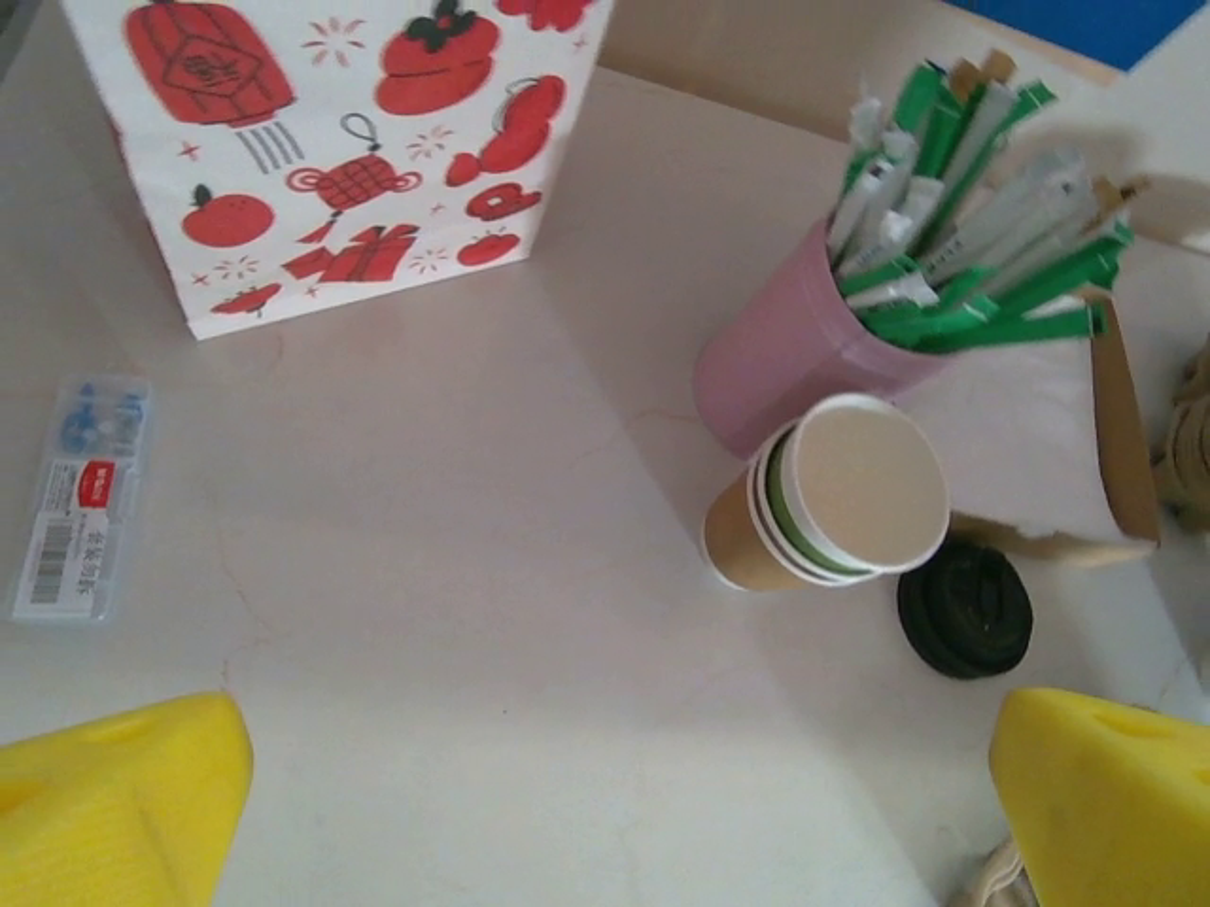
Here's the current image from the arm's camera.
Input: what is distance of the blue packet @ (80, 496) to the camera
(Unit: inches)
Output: 13.8
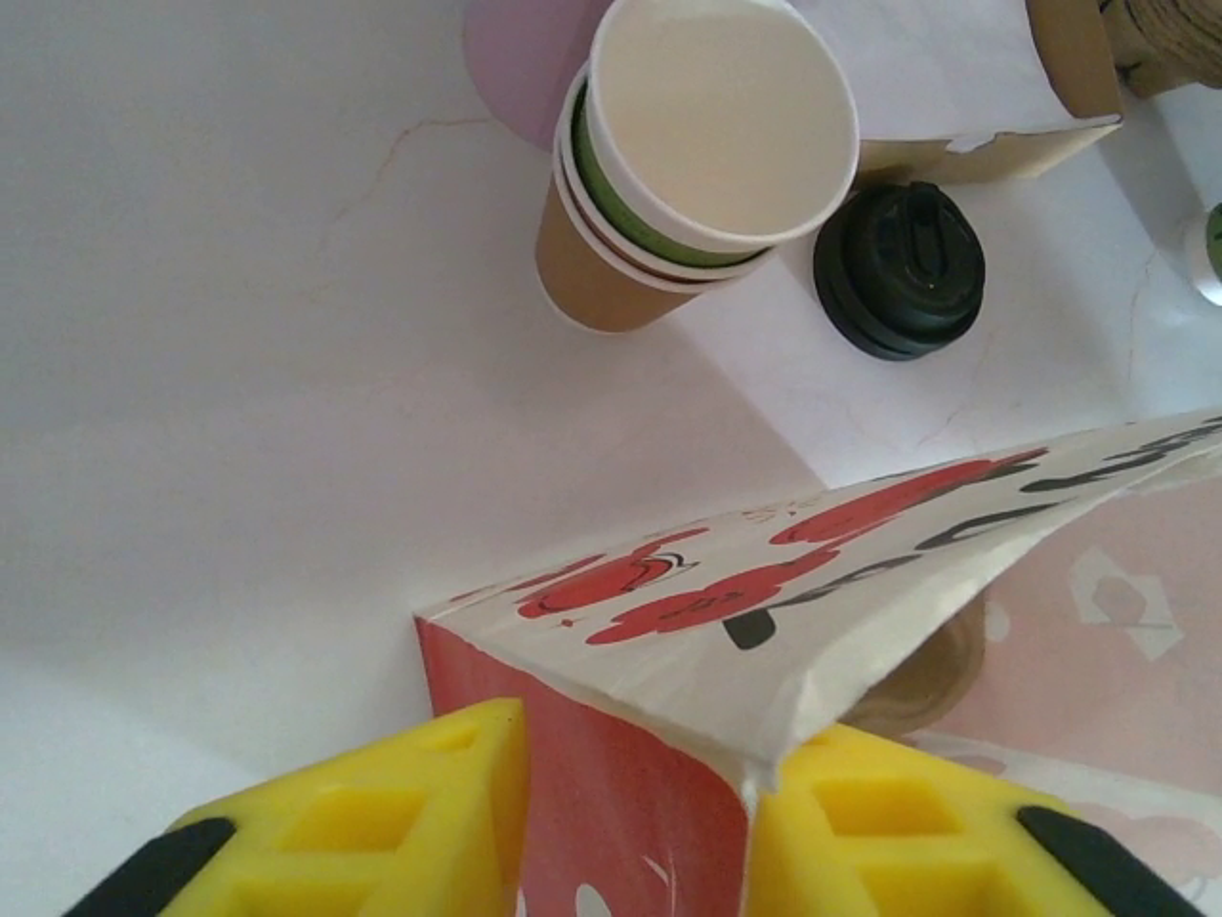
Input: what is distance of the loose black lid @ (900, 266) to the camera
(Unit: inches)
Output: 14.1
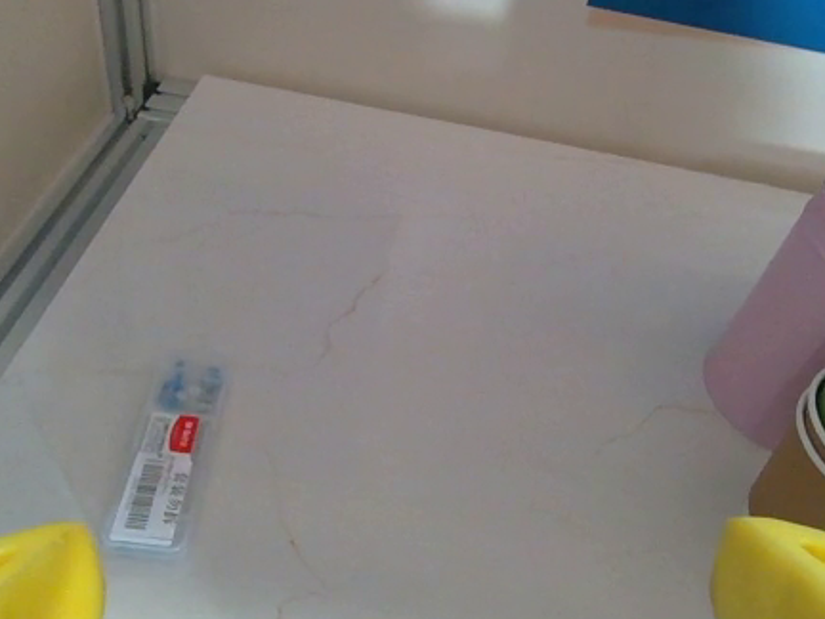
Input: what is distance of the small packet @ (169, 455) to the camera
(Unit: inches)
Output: 15.6
